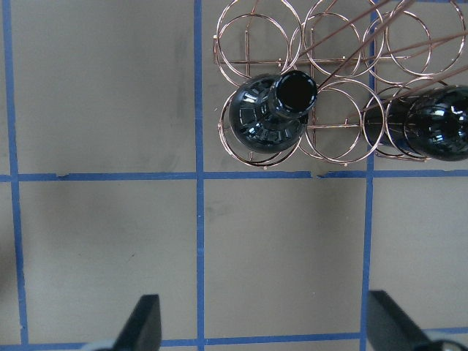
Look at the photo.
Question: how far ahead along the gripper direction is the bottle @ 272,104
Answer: Around 6.8 cm

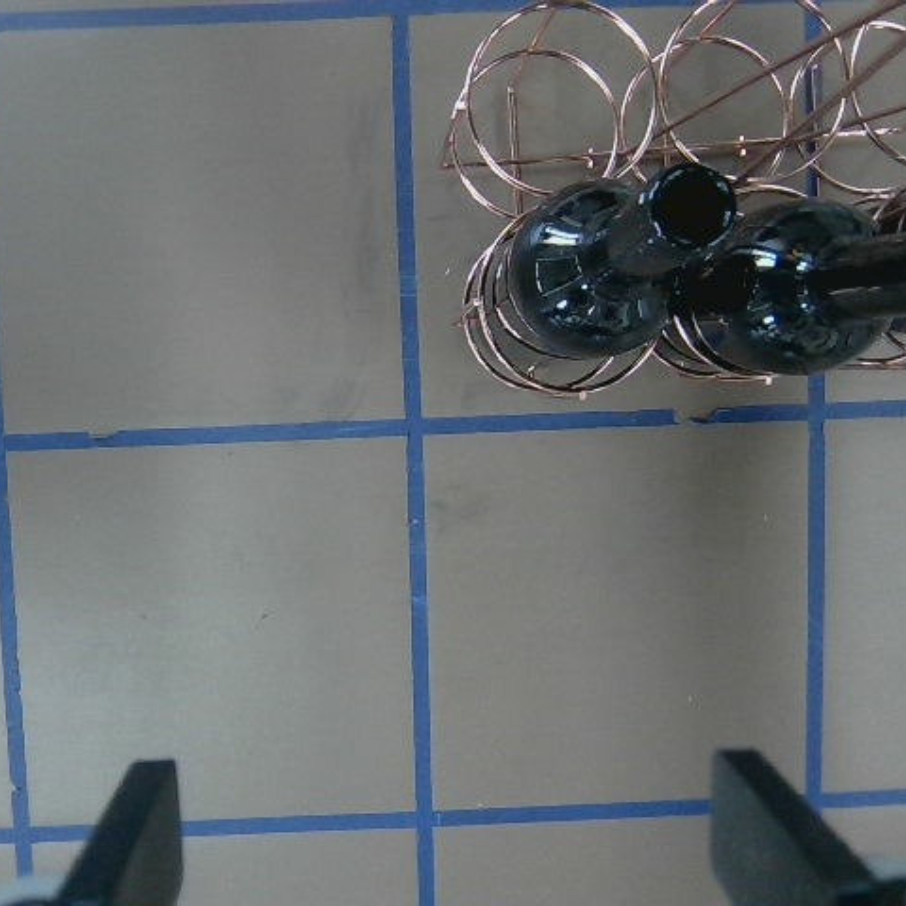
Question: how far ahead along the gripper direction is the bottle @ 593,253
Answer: Around 16.7 cm

